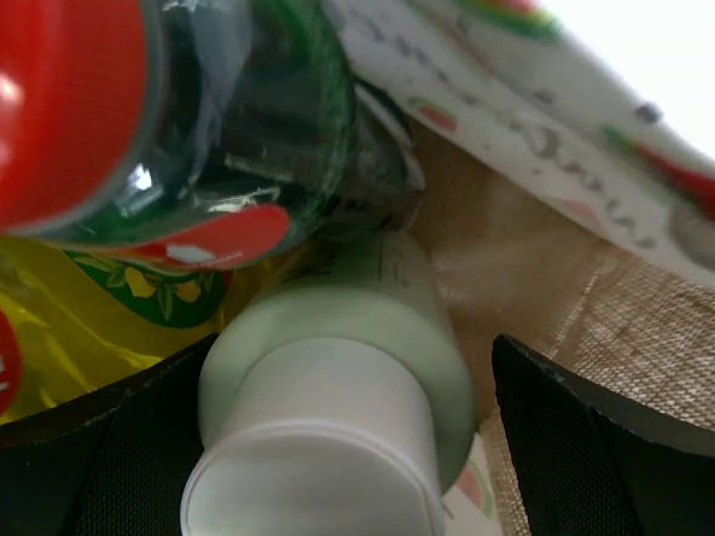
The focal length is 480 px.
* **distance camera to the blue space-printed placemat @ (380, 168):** Not in this picture.
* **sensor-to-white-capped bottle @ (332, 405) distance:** 8.2 centimeters.
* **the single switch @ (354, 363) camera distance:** Not found.
